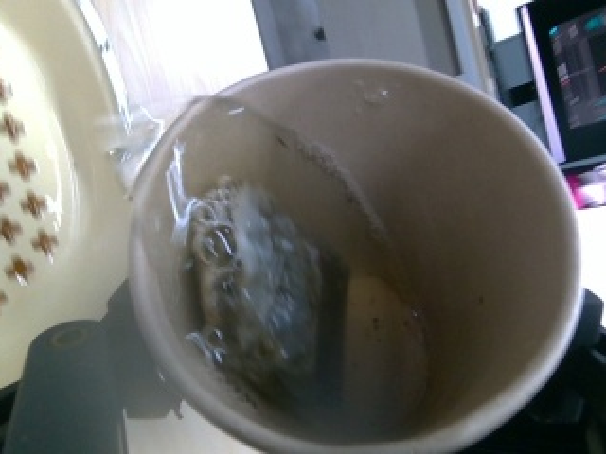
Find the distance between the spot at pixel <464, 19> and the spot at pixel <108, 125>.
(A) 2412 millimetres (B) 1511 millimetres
(B) 1511 millimetres
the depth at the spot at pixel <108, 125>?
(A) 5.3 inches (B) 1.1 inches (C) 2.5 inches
(A) 5.3 inches
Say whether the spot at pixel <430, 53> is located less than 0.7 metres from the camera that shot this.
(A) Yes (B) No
(B) No
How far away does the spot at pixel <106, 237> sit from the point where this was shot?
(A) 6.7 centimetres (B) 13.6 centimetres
(B) 13.6 centimetres
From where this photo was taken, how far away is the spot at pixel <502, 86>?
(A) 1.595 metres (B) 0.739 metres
(A) 1.595 metres
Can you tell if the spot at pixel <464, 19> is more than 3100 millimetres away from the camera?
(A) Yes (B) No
(B) No
